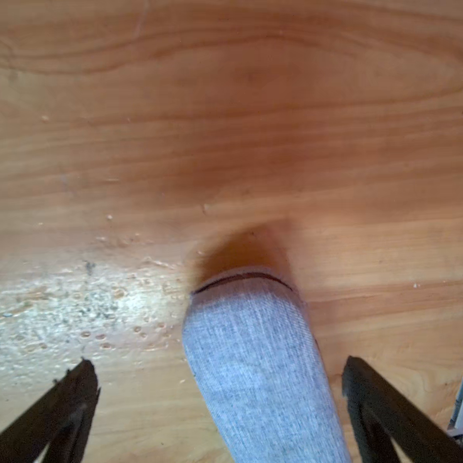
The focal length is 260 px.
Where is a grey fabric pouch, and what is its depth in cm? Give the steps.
Position in the image: (260, 361)
Edges: (201, 393), (320, 356)
Size in the image = sqrt((320 - 201)^2 + (393 - 356)^2) = 125 px
Real size ≈ 5.9 cm
Depth = focal length * real size / size in the image = 260 * 5.9 / 125 = 12.3 cm
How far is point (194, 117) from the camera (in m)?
0.11
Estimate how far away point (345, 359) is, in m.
0.17
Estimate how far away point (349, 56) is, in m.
0.12
